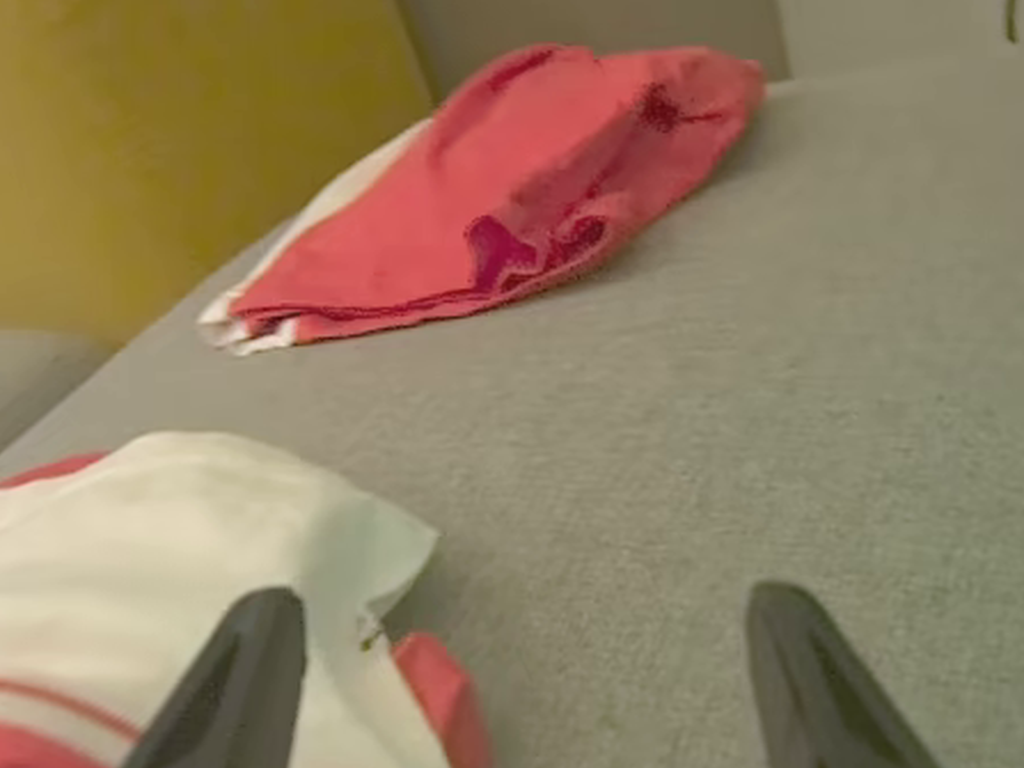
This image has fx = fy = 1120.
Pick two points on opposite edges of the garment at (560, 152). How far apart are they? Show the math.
Real span ≈ 16.9 cm
Edge pixels: (310, 340), (699, 49)
Apparent span = sqrt((699 - 310)^2 + (340 - 49)^2) = 486 px
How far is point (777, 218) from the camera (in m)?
0.353
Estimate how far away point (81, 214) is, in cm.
66.2
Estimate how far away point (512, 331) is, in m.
0.340
